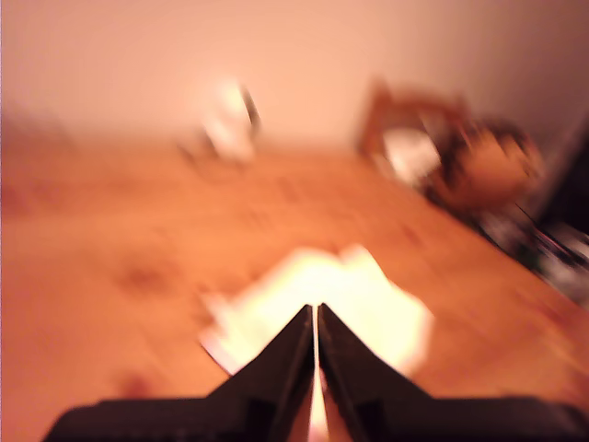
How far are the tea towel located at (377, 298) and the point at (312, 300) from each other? 9.3 cm.
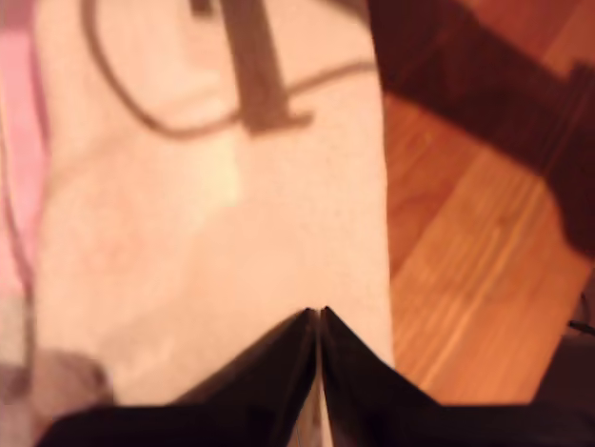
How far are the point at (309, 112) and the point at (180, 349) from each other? 8.4 cm.
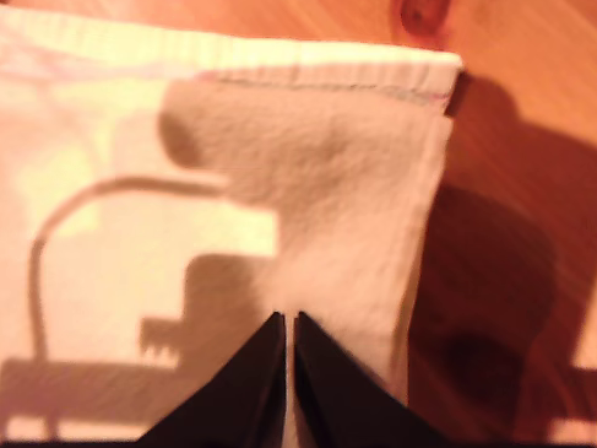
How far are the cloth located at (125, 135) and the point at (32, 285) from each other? 5.7 cm.
